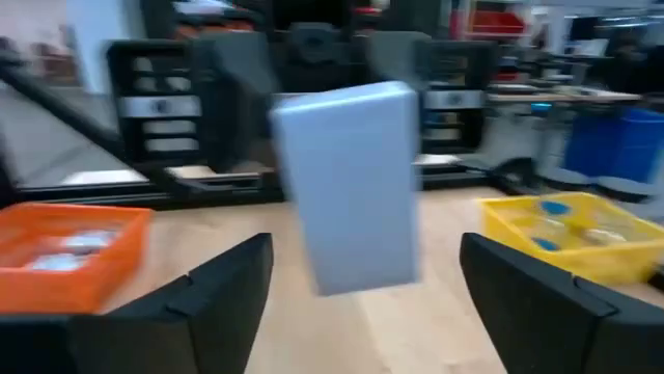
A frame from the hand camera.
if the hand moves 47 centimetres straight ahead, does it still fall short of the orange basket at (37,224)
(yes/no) no
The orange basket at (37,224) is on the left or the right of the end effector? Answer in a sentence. The orange basket at (37,224) is positioned to the gripper's left.
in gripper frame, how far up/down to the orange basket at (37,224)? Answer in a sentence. The TCP, moving up or down in the gripper's frame to center on the orange basket at (37,224), needs to go 11.3 centimetres down.
